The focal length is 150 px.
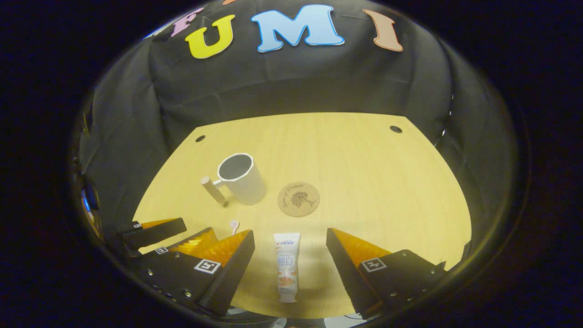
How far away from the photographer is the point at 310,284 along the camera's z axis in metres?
0.179

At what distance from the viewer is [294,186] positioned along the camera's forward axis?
0.323 meters

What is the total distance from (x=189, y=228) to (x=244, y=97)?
2.193ft

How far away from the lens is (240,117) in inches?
28.12

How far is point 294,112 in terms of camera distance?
65.0cm

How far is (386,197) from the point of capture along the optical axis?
10.63 inches

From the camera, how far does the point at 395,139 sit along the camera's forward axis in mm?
412

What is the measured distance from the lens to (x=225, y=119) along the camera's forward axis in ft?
2.404

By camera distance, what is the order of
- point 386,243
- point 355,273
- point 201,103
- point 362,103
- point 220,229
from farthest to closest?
point 201,103 → point 362,103 → point 220,229 → point 386,243 → point 355,273

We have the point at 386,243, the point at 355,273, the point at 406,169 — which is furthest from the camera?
the point at 406,169

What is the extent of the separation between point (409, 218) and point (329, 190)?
194 mm

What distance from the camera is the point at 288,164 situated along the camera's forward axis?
0.381 metres

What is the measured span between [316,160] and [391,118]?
1.678 feet

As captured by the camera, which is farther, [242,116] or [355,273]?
[242,116]

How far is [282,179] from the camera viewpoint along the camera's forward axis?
34.5 centimetres

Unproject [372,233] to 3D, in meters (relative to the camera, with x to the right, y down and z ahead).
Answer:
(0.155, 0.113, 0.224)

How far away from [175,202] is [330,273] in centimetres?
41.4

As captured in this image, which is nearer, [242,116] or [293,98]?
[293,98]

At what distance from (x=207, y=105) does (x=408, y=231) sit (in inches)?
39.64

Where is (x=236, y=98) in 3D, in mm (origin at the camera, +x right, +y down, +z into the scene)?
(-256, -449, 619)

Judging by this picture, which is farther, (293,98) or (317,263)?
(293,98)

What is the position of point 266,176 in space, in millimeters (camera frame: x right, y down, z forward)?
(-50, -4, 356)

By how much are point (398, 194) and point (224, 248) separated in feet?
1.124
